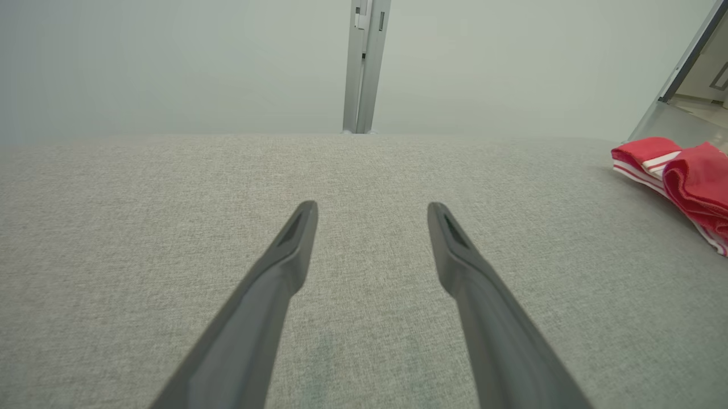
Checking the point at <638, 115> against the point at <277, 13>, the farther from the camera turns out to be the point at <638, 115>.
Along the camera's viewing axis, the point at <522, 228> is 241 mm out.
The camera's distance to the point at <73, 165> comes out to 251 mm.
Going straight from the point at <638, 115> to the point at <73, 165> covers 1398 mm.
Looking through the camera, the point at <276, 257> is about 75 mm away.
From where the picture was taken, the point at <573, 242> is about 236 mm away.
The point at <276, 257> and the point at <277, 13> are 585 mm apart.
